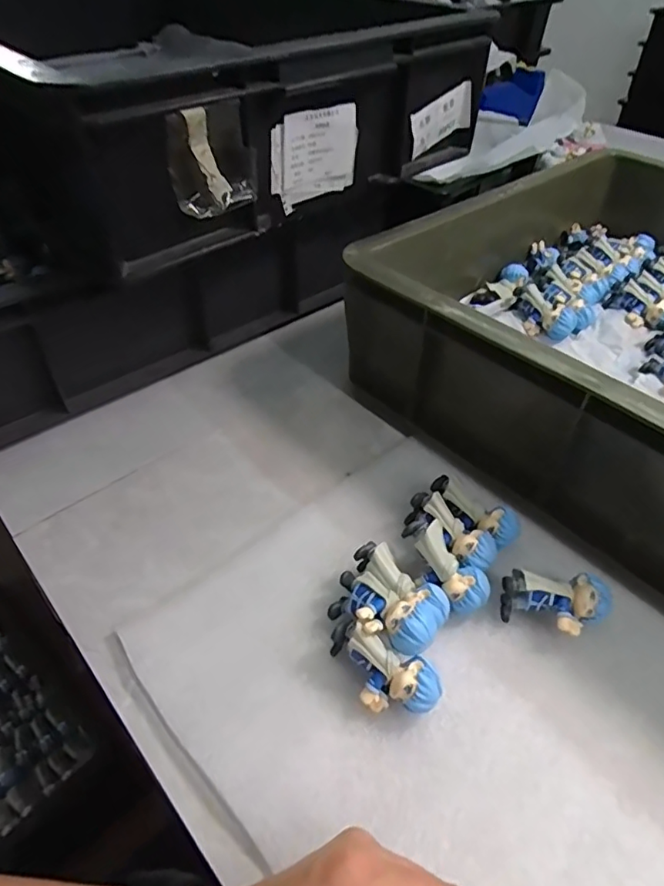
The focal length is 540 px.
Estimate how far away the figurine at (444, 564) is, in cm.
33.5
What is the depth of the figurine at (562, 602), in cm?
32.5
